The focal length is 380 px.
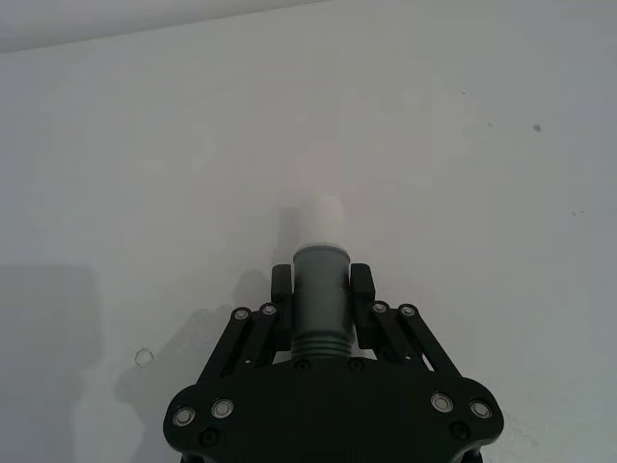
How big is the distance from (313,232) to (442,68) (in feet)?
0.690

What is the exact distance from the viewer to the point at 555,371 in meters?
0.185

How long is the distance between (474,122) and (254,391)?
0.245 metres

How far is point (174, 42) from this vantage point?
1.139ft

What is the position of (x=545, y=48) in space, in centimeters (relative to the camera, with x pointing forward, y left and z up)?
(31.4, -19.6, 14.8)

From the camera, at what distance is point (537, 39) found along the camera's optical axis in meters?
0.320

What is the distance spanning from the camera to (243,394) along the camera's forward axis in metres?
0.109

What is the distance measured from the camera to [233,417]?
10.3cm

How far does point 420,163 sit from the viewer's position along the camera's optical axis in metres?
0.257

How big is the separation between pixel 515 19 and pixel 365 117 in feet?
0.605

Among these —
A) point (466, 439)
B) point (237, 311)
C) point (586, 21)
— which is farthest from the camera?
point (586, 21)

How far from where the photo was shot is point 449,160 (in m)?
0.257

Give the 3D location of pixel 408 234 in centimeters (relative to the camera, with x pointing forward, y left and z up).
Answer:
(22.9, -5.9, -0.6)

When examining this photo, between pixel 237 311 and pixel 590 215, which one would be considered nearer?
pixel 237 311

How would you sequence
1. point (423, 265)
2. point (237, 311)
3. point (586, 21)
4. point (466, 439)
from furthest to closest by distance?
point (586, 21)
point (423, 265)
point (237, 311)
point (466, 439)

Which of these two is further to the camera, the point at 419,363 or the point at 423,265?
the point at 423,265

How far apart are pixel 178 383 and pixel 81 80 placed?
0.279 meters

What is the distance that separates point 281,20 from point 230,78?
0.288ft

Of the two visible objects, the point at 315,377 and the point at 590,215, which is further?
the point at 590,215

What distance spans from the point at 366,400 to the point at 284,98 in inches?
9.65

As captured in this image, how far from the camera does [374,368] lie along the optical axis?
0.118 metres

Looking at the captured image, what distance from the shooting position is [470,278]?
213 millimetres

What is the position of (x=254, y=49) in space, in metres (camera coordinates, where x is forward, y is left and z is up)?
(0.333, 0.048, 0.155)
